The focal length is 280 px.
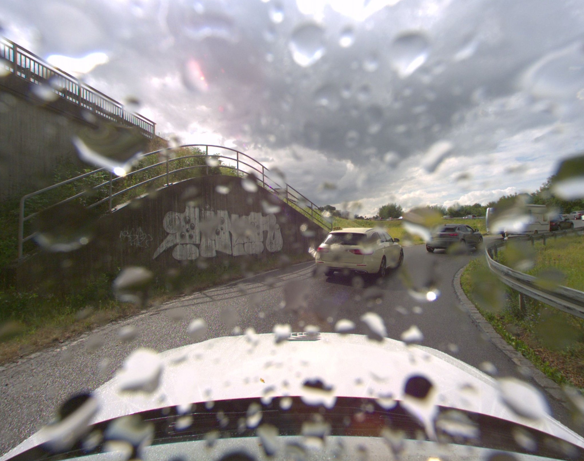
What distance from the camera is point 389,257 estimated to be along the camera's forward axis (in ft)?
29.0

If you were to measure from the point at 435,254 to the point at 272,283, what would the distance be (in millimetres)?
10094

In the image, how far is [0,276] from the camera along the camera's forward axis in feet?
18.3

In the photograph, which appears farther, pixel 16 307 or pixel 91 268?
pixel 91 268

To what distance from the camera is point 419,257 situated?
13.1 metres

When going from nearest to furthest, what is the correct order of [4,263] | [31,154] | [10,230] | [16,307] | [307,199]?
[16,307] < [4,263] < [10,230] < [31,154] < [307,199]

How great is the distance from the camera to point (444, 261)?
449 inches

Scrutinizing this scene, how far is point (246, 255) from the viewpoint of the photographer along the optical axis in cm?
1222

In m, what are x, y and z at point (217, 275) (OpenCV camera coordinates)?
(-2.34, 1.39, 8.78)

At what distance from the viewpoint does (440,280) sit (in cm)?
783

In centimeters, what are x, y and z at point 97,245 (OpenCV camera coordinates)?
(-469, 36, 674)

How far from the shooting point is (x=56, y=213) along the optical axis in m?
6.79

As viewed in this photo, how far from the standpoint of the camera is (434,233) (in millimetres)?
14564

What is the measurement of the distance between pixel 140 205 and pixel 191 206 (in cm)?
203

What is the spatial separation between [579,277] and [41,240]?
1373cm

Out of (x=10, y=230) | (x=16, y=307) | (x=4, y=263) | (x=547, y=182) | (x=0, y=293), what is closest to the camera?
(x=0, y=293)

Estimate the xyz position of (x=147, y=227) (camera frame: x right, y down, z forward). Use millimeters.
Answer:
(-4220, -96, 8154)

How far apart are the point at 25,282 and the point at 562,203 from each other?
8987cm

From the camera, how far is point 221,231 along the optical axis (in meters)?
11.1

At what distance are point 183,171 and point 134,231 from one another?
453 cm

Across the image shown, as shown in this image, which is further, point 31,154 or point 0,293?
point 31,154

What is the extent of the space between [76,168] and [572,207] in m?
89.8
